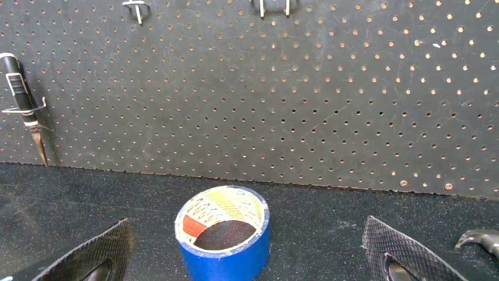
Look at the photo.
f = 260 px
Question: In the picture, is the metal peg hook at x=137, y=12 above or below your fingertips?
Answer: above

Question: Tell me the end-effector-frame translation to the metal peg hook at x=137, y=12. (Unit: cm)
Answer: left 14.0 / up 6.8 / forward 27.1

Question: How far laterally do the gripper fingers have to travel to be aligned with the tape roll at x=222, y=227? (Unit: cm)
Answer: left 3.3

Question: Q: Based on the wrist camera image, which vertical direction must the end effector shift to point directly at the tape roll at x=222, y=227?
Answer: down

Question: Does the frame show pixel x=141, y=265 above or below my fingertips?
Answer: below

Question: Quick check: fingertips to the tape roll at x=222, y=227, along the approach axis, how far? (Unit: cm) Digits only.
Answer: 14.3

